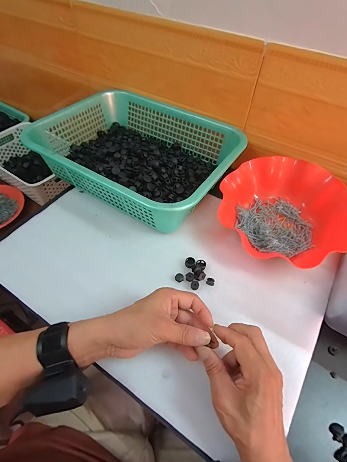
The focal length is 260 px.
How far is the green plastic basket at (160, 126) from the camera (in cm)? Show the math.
Edges: (31, 122), (194, 208)
Physical size: about 38.5 cm
Apparent size = sqrt((194 - 31)^2 + (208 - 122)^2) = 184 px
Depth = focal length * physical size / apparent size = 260 * 38.5 / 184 = 54.4 cm
